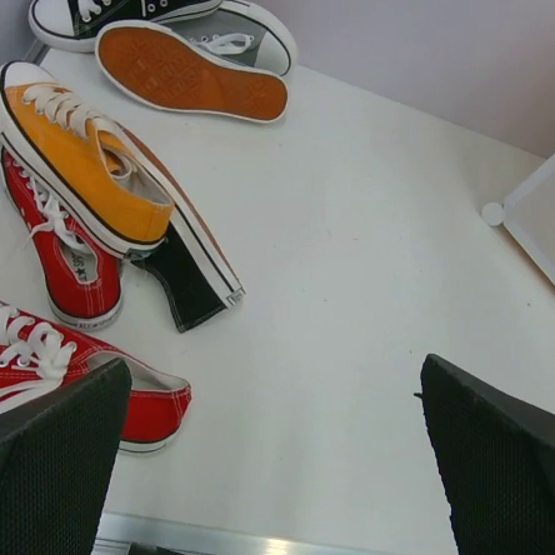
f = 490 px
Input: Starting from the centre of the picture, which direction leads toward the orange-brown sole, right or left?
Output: left
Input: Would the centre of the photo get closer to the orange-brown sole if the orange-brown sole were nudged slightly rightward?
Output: yes
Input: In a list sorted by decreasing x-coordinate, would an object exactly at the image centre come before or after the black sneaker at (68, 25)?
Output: before
